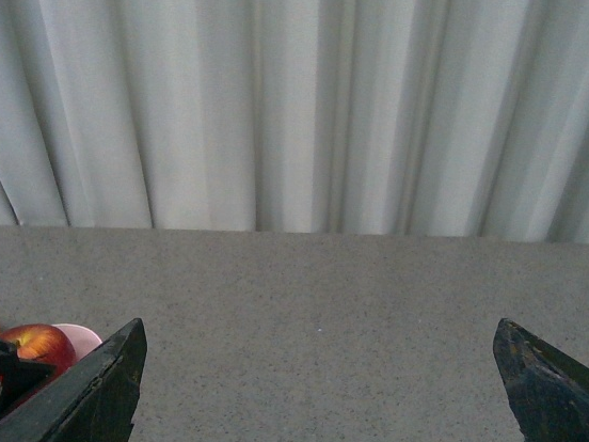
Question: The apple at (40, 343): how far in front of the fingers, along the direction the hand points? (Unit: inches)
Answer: 7.6 inches.

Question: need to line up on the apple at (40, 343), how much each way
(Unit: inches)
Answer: 8.4 inches to the left and 7.7 inches down.

